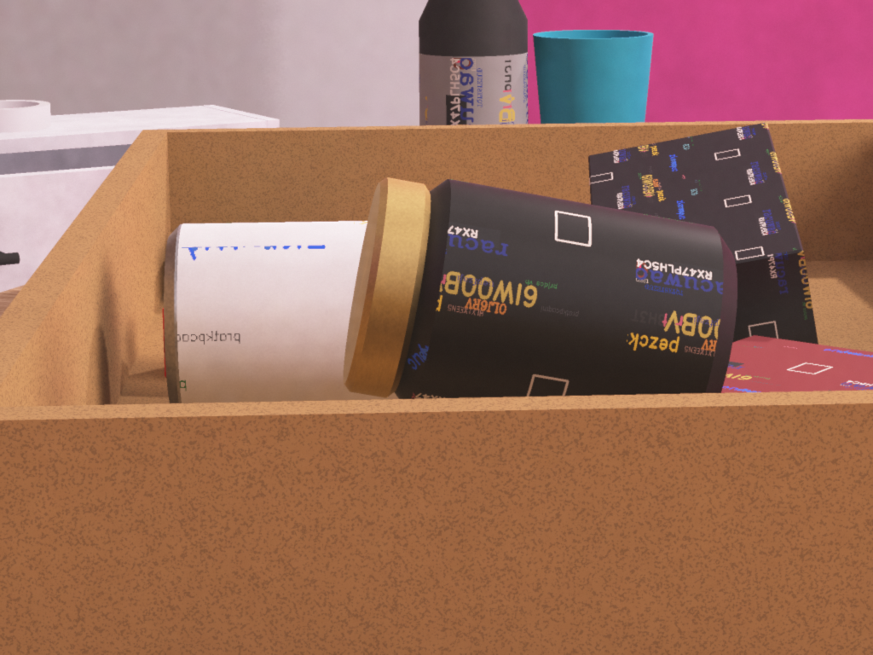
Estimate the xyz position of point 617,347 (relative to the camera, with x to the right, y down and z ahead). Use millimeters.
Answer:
(51, 6, 616)

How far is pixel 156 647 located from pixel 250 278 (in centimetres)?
25.3

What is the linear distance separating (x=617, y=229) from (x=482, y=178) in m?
0.487

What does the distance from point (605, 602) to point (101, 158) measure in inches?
77.12

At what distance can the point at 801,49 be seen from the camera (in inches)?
58.30

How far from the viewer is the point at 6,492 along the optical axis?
1.745ft

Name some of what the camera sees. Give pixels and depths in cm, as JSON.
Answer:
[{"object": "jar", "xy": [534, 298], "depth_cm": 61.3}]

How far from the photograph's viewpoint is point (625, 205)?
2.988ft

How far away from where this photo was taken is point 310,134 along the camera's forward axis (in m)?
1.104

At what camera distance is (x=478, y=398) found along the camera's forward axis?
0.545 meters

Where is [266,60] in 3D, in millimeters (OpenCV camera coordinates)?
(-334, -523, 4256)

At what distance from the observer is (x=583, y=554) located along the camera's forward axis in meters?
0.541

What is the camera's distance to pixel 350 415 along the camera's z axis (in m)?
0.531

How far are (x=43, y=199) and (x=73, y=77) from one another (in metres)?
2.358

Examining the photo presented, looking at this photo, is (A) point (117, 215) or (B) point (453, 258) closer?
(B) point (453, 258)

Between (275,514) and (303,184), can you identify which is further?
(303,184)

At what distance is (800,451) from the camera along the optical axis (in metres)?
0.538

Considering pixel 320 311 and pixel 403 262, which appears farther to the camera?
pixel 320 311
